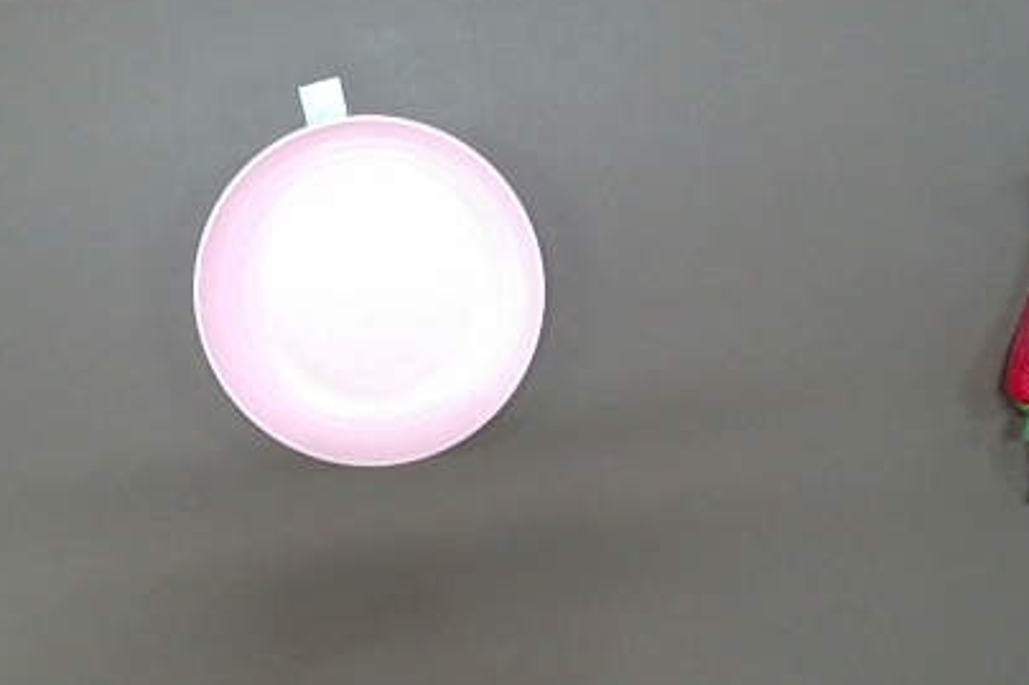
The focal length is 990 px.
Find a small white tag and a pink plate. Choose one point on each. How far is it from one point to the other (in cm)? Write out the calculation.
Small white tag: at (324, 103), depth ~ 56.6 cm
Pink plate: at (370, 261), depth ~ 57.6 cm
Offset across the image ~ 9.3 cm
Depth offset = 57.6 - 56.6 = 1.0 cm
Straight-line distance = sqrt(offset across the image**2 + depth offset**2) = sqrt(9.3**2 + 1.0**2) = 9.4 cm
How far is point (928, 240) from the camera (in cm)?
57.9
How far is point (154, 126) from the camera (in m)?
0.57
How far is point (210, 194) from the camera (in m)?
0.57
